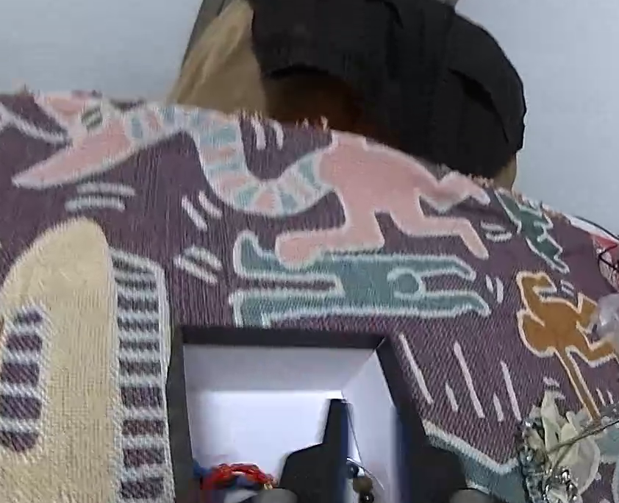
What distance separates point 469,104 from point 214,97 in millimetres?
358

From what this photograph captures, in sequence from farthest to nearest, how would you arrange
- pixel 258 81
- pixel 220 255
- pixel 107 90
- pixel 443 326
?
1. pixel 107 90
2. pixel 258 81
3. pixel 443 326
4. pixel 220 255

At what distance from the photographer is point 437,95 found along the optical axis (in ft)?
1.985

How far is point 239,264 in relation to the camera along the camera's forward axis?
30.2 centimetres

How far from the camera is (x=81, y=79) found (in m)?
1.453

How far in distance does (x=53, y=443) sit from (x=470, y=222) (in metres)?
0.435

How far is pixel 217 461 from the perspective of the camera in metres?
0.200

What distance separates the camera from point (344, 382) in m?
0.242

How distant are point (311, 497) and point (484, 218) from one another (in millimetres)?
464

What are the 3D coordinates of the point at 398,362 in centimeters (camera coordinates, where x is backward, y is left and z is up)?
(-21.5, -4.3, -5.5)

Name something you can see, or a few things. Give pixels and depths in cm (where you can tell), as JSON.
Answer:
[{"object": "black garment", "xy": [387, 56], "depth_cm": 58.6}, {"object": "red cord bracelet", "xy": [231, 473]}]

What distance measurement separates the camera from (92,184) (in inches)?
11.93

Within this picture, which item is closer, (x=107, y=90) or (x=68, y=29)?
(x=68, y=29)

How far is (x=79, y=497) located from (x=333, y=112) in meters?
0.586

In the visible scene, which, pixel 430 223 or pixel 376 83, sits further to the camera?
pixel 376 83

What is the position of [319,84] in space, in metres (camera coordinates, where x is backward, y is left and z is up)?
(-0.581, -0.009, 0.225)

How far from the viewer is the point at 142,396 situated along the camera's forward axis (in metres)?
0.212

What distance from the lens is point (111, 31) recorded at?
4.462ft
